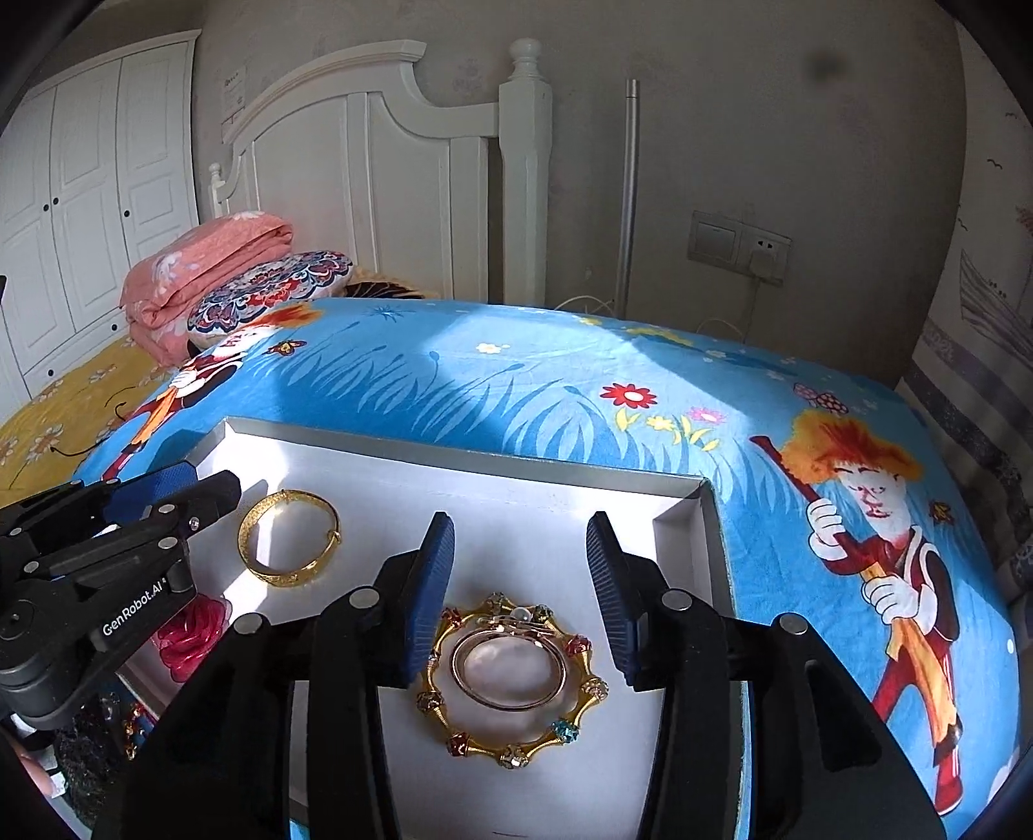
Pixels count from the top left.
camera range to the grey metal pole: 496 millimeters
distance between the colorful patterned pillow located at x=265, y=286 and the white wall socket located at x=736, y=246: 823 millimeters
